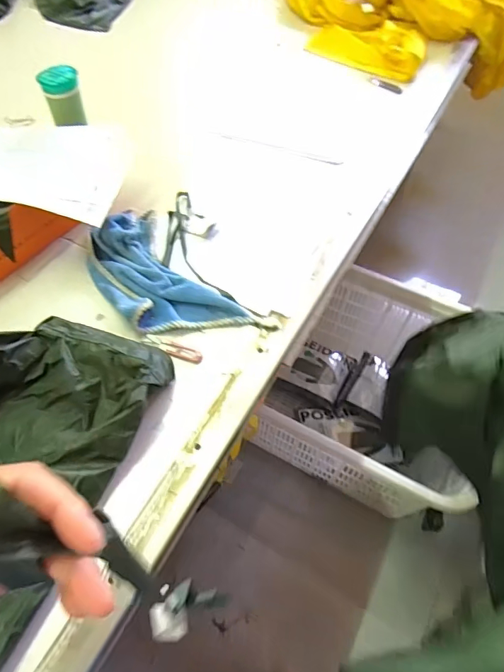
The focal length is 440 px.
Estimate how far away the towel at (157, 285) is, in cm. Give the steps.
Edges: (109, 215), (223, 327)
Physical span ~ 27.5 cm
Span in the image = sqrt((223 - 109)**2 + (327 - 215)**2) = 160 px
Depth = focal length * physical span / span in the image = 440 * 27.5 / 160 = 75.6 cm
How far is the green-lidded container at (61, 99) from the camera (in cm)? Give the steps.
Edges: (55, 65), (67, 126)
Physical span ~ 13.1 cm
Span in the image = sqrt((67 - 55)**2 + (126 - 65)**2) = 62 px
Depth = focal length * physical span / span in the image = 440 * 13.1 / 62 = 93.0 cm
